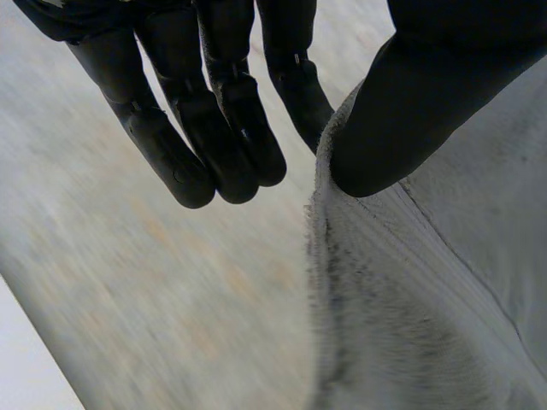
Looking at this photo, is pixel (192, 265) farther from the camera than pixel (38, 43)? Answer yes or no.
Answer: no
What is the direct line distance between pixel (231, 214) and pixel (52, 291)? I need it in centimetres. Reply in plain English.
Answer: Pixel (52, 291) lies at a distance from pixel (231, 214) of about 29.2 centimeters.
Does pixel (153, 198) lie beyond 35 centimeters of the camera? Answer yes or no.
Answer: yes
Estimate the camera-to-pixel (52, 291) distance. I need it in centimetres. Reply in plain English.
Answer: In this image, the depth of pixel (52, 291) is roughly 50.1 centimeters.
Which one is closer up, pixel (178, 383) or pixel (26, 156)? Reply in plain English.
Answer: Weighing pixel (178, 383) against pixel (26, 156) for camera distance, the nearer is pixel (178, 383).
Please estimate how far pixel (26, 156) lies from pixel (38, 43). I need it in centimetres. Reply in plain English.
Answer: distance from pixel (26, 156) to pixel (38, 43) is roughly 22.3 centimeters
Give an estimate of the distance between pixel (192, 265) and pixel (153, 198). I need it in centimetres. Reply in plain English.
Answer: Pixel (192, 265) and pixel (153, 198) are 12.9 centimeters apart.
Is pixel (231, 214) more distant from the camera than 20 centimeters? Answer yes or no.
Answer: yes
